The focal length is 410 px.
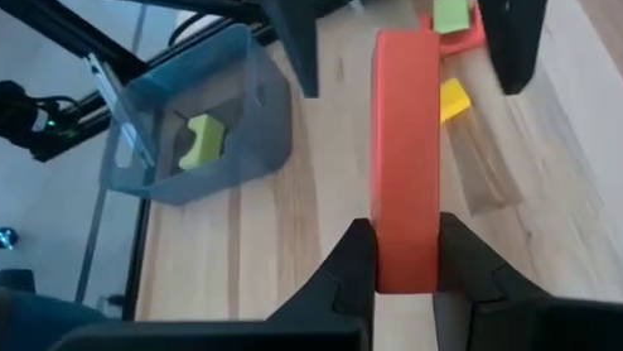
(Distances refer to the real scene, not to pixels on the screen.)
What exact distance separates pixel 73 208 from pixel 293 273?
2.236 meters

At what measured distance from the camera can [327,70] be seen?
445mm

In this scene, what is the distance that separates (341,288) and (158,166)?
19.92 inches

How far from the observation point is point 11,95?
0.654m

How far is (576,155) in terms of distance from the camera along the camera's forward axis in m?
0.272

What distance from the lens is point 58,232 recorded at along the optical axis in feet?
7.260

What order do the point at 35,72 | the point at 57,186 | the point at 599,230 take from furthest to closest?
the point at 35,72
the point at 57,186
the point at 599,230

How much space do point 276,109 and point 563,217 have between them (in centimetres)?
27.1

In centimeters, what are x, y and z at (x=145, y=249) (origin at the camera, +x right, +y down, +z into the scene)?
(-18.9, 8.4, 48.9)

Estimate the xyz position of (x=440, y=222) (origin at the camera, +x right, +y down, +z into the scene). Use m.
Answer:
(0.031, 0.011, 0.096)

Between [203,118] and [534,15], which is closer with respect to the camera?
[534,15]

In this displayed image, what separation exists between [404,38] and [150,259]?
17.74 inches

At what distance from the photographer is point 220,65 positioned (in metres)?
0.495

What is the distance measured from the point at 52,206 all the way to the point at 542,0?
8.870 ft

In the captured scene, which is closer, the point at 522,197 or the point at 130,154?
the point at 522,197

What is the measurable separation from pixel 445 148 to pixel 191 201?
290mm

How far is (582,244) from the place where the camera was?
25.1 centimetres

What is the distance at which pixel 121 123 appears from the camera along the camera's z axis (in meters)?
0.496

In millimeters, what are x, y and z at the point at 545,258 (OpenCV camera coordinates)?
(156, 55, 260)

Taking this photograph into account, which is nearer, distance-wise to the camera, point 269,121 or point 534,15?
point 534,15

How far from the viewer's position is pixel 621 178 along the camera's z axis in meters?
0.252

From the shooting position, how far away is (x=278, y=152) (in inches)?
16.19

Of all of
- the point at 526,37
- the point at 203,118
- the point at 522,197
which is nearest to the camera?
the point at 526,37
